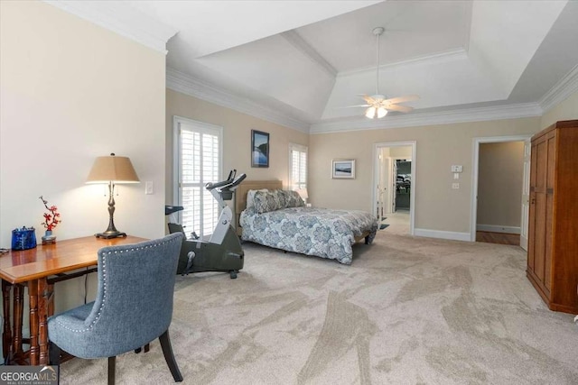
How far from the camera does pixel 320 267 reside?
163 inches

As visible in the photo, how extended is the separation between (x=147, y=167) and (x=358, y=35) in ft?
11.5

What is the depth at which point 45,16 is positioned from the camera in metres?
2.16

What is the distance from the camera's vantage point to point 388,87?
561 centimetres

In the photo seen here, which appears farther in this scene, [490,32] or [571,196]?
[490,32]

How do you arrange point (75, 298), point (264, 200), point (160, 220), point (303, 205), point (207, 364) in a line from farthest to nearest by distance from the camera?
point (303, 205) → point (264, 200) → point (160, 220) → point (75, 298) → point (207, 364)

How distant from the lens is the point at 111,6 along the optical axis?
2484mm

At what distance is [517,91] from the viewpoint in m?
4.70

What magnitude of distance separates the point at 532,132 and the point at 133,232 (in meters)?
7.04

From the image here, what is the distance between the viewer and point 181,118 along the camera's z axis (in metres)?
4.27

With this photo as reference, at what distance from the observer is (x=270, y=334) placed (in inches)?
92.0

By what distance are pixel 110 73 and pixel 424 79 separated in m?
5.17

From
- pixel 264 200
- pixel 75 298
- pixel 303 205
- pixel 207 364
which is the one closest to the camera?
pixel 207 364

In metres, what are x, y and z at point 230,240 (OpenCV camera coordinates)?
(-0.76, 0.63, 3.68)

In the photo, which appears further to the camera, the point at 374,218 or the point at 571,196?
the point at 374,218

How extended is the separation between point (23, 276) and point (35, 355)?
0.49 metres

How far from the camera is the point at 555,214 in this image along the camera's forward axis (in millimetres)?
2850

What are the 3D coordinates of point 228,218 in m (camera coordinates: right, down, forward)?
(-0.80, 0.35, 3.72)

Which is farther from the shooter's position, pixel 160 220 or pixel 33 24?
pixel 160 220

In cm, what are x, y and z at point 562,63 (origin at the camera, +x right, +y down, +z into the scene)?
(341, -161, 351)

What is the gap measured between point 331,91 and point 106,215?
5.07 meters

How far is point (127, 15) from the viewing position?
262 centimetres

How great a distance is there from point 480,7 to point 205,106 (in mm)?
3938
